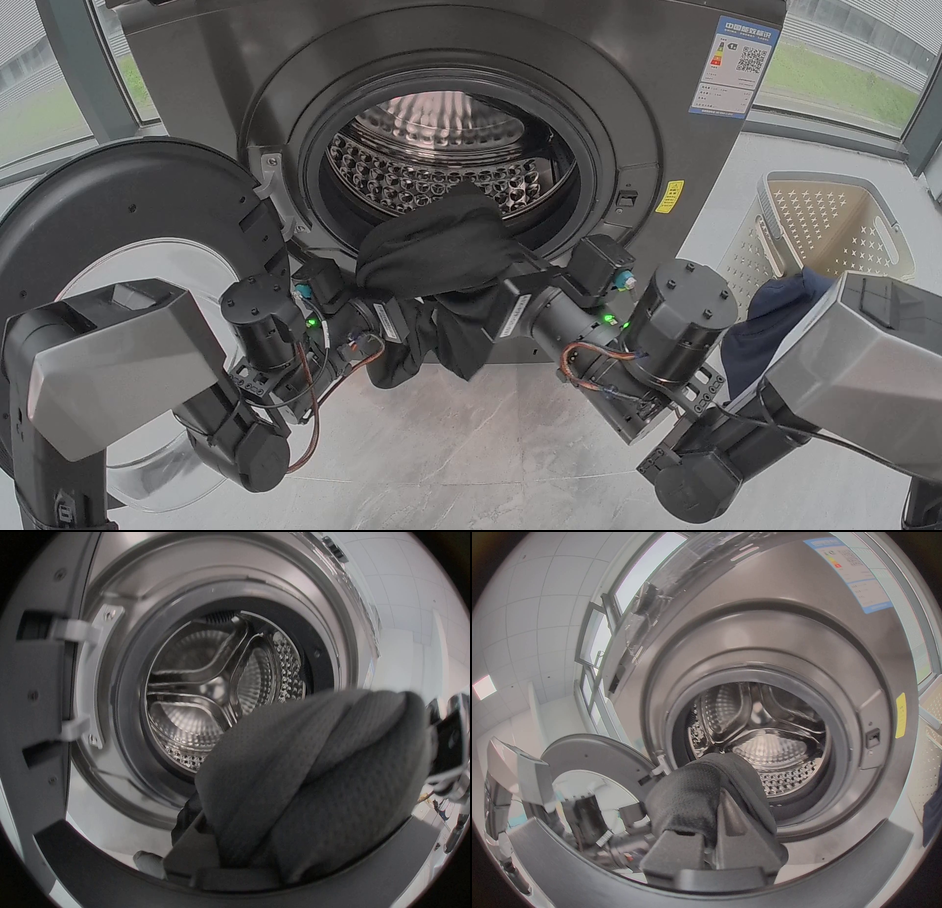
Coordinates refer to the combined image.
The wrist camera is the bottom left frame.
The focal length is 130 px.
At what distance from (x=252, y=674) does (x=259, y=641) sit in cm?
12.0

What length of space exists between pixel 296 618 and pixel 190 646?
31.7cm

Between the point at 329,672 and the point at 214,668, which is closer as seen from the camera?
the point at 329,672

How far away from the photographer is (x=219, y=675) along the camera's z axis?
374mm

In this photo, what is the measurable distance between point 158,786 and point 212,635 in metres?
0.407

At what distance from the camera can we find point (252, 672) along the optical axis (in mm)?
432

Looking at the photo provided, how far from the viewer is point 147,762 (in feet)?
0.416

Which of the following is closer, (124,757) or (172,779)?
(124,757)

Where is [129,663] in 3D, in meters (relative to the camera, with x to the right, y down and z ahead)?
(-0.083, -0.044, 0.077)

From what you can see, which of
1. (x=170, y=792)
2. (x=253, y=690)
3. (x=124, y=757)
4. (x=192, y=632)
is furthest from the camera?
(x=253, y=690)

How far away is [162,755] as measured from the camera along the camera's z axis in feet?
0.591

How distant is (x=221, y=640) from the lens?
0.359m

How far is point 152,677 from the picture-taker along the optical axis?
0.325 m

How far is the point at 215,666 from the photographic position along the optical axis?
36.1 centimetres

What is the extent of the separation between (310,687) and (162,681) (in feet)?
1.265

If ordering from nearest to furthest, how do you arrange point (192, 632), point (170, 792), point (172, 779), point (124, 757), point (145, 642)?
point (145, 642), point (124, 757), point (170, 792), point (172, 779), point (192, 632)

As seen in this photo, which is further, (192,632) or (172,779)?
(192,632)

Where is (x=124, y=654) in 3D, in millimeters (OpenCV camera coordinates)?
(-86, -51, 73)

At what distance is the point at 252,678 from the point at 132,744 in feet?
1.352

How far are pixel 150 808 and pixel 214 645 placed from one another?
1.387 ft

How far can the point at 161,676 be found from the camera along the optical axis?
333 millimetres

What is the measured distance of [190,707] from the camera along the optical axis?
398 millimetres

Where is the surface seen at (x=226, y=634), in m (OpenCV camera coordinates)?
(-0.028, -0.272, 0.358)
